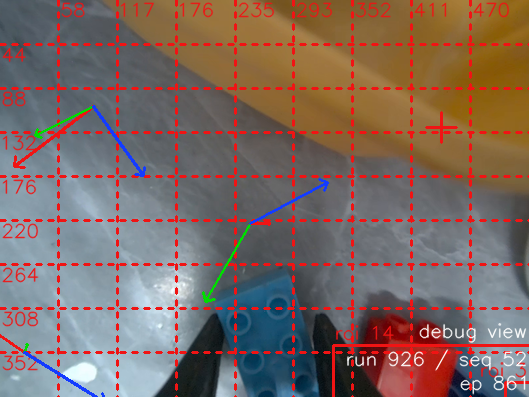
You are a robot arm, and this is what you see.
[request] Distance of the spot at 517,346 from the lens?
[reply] roughly 10.4 cm
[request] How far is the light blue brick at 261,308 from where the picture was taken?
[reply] roughly 8.5 cm
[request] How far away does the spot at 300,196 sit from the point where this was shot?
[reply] roughly 9.3 cm
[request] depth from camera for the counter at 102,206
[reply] roughly 9.1 cm
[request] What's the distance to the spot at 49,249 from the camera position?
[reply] roughly 9.1 cm
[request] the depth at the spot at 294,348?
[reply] roughly 8.6 cm
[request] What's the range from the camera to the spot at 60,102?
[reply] roughly 8.7 cm
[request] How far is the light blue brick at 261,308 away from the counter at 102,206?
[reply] roughly 7.3 cm
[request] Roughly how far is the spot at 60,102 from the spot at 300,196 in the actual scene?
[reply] roughly 9.9 cm
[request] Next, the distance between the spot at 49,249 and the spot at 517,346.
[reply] roughly 21.7 cm
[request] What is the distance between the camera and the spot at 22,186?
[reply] roughly 8.9 cm
